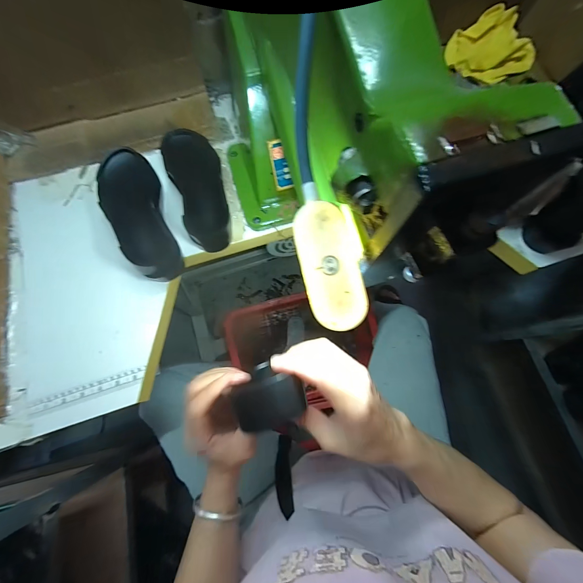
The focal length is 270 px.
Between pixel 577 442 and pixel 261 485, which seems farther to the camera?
pixel 577 442

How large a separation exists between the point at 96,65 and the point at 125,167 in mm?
195

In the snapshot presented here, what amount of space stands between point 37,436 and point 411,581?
1.564ft

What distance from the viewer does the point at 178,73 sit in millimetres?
526

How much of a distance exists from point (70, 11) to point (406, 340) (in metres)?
0.836

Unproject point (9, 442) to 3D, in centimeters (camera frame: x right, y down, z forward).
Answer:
(-39.0, 20.8, 37.7)

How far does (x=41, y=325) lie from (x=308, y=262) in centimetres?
48.2

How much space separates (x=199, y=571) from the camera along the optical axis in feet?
0.970

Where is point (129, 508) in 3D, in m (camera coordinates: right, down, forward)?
(-0.383, 0.512, 0.648)

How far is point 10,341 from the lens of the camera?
410mm

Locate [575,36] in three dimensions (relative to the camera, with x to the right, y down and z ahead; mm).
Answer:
(539, -484, 515)

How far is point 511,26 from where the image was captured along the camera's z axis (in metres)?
0.559

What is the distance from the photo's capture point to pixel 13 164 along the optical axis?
492 mm

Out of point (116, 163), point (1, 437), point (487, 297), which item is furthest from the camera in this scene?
point (487, 297)

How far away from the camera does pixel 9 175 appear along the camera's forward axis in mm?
487

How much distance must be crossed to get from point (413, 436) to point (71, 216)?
611 mm

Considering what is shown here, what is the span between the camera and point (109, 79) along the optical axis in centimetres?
49.8

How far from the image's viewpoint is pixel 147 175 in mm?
460

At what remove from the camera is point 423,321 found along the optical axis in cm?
64.4

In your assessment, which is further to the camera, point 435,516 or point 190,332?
point 190,332

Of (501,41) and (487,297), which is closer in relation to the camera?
(501,41)

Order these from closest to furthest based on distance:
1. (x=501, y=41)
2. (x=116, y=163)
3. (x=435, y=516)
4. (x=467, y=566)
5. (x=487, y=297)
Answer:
(x=467, y=566) → (x=435, y=516) → (x=116, y=163) → (x=501, y=41) → (x=487, y=297)

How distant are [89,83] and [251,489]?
77.5 centimetres
